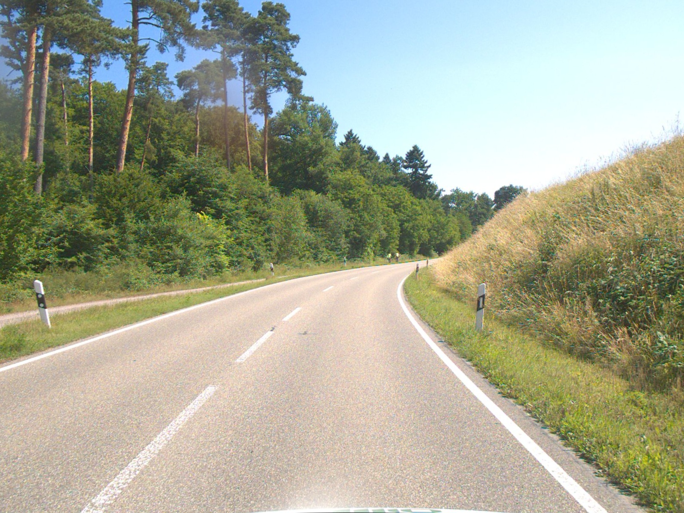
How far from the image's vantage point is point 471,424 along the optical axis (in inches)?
245

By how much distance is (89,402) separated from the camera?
710 centimetres

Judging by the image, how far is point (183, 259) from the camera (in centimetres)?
4582

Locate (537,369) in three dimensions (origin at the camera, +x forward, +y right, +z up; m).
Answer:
(8.33, 2.37, -1.30)

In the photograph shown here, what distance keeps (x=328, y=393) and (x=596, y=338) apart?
506 cm

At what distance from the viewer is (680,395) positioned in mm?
7561

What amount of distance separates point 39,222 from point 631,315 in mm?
26986

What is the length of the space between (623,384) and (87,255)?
32.3 m

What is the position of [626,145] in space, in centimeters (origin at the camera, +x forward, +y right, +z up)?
(2168, 898, 333)

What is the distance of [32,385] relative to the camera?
316 inches

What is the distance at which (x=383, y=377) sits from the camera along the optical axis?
8.67m

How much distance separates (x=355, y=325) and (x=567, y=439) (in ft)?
30.5

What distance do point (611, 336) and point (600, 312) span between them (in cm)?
76

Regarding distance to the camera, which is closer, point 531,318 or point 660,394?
point 660,394

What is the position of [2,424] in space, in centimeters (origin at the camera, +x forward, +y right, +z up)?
(621, -303, -143)

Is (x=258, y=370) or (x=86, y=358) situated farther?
(x=86, y=358)

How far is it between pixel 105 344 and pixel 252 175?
53.5 meters

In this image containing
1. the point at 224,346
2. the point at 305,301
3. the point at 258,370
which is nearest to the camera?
the point at 258,370

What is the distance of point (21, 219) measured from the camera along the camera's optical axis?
100 ft

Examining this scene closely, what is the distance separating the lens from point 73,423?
20.3ft

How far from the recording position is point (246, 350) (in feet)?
36.2

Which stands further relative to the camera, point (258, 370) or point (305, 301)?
point (305, 301)

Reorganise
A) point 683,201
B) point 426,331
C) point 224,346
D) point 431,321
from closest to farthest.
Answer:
point 224,346
point 683,201
point 426,331
point 431,321
